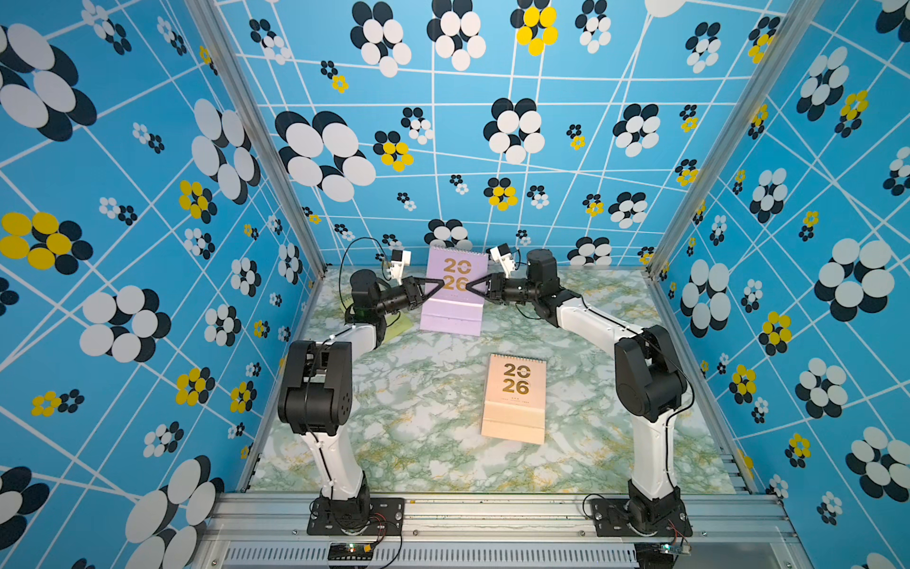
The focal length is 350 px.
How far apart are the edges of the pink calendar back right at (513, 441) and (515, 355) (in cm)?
21.3
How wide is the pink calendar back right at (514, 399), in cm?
15.6
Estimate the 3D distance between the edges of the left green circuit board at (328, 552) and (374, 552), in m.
0.10
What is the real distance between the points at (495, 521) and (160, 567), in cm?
63.6
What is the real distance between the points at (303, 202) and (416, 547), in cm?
96.7
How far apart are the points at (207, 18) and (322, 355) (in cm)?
72.2
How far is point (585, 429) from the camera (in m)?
0.87
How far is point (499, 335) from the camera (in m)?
1.05
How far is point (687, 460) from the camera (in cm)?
82.7
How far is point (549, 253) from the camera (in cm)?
77.4
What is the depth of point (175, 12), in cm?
64.5
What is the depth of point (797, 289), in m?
0.73
